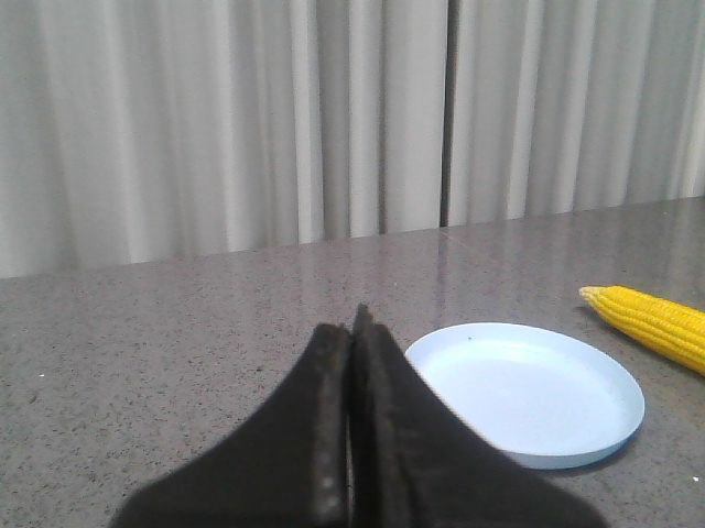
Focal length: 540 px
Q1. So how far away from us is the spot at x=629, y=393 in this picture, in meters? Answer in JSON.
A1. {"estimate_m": 0.418}

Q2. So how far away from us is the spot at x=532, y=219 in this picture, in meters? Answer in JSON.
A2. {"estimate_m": 0.947}

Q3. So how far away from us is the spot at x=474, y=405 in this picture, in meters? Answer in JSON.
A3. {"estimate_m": 0.424}

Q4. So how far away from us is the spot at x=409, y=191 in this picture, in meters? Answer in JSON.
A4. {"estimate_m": 0.886}

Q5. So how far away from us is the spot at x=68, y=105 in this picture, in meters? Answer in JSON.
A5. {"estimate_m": 0.696}

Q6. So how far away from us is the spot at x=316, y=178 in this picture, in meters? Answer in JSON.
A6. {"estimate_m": 0.814}

